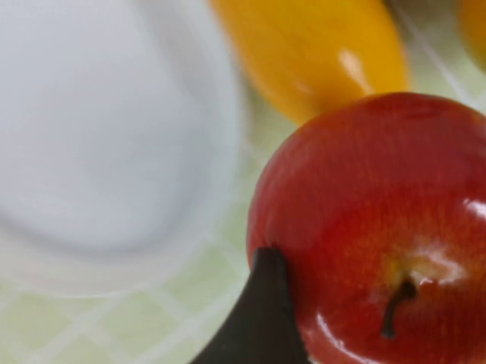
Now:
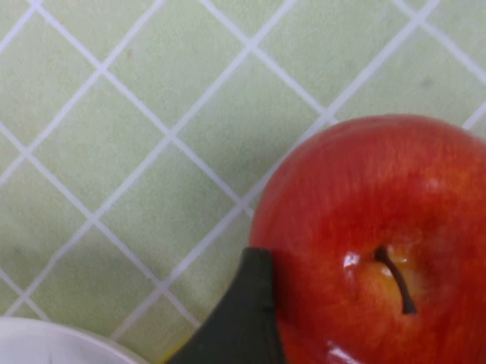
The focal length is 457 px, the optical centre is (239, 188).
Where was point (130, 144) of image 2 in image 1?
out of view
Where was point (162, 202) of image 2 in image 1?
out of view
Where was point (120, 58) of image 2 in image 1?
out of view
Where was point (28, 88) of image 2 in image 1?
out of view
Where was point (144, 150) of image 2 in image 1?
out of view
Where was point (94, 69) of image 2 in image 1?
out of view
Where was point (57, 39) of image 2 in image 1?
out of view
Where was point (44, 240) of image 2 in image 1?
out of view
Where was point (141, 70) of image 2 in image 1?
out of view
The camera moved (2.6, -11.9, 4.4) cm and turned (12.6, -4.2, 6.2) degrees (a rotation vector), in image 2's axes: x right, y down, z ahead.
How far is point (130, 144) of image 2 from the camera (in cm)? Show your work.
Same point in image 1: out of view, so can't triangulate
Depth ≈ 19.8 cm
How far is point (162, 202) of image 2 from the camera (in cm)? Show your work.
Same point in image 1: out of view, so can't triangulate
Depth ≈ 19.6 cm
